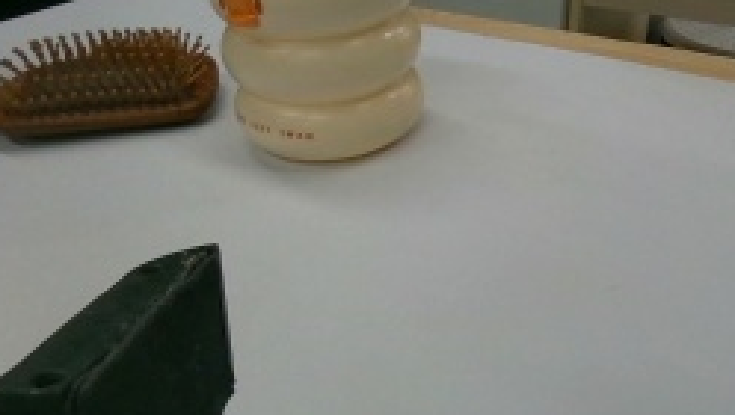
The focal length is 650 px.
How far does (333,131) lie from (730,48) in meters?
1.739

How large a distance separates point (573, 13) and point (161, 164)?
4.347ft

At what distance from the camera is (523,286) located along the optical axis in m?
0.245

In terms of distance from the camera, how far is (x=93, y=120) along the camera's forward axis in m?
0.380

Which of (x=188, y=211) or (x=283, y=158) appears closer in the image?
(x=188, y=211)

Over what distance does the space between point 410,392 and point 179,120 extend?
24.8cm

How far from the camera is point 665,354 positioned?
20.8cm

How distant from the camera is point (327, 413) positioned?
0.205 metres

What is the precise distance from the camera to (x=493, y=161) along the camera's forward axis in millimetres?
328

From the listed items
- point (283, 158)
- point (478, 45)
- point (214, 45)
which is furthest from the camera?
point (214, 45)

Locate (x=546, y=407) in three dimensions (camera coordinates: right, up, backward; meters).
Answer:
(0.057, -0.063, -0.196)

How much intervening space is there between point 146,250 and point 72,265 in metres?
0.030

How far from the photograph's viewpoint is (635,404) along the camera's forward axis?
7.56 inches

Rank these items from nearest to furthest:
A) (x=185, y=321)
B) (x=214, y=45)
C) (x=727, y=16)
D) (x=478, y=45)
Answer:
(x=185, y=321) < (x=478, y=45) < (x=214, y=45) < (x=727, y=16)

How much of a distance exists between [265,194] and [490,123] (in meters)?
0.133

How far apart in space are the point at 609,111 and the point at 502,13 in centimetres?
128.8

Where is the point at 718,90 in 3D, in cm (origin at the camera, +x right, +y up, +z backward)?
(21.5, 7.2, -37.4)

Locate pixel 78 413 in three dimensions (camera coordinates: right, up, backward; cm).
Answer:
(-2.7, -2.0, -6.3)

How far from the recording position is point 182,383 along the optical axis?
0.083m

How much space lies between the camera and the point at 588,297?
23.6 cm

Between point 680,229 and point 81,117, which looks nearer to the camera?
point 680,229

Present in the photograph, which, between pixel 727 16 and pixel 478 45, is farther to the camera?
pixel 727 16

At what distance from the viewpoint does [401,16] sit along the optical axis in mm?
325
